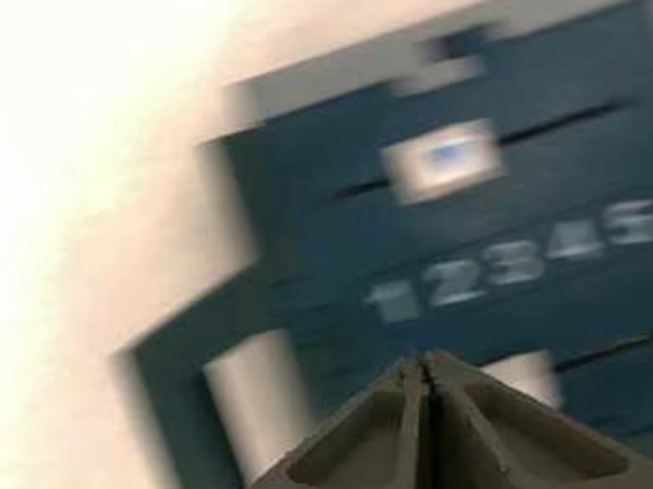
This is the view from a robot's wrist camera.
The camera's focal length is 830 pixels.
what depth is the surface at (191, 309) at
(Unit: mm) 195
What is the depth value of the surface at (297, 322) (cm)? 19.4
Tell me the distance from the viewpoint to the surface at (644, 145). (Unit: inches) 7.4
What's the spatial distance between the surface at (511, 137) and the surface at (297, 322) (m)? 0.065
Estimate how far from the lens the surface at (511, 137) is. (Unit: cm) 18.8
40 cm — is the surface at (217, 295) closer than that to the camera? Yes
